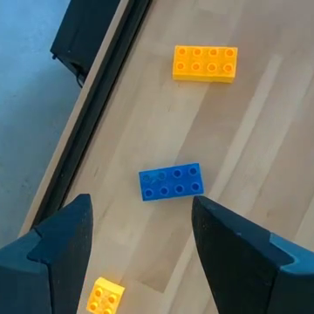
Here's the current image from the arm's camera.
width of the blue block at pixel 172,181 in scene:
3 cm
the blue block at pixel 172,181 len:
6 cm
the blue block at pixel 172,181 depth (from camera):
30 cm
